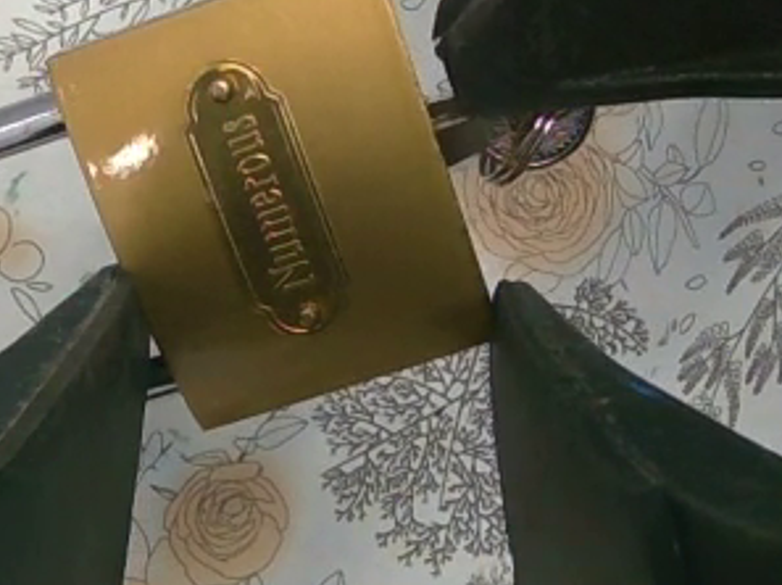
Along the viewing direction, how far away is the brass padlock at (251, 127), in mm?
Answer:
About 132mm
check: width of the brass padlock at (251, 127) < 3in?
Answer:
Yes
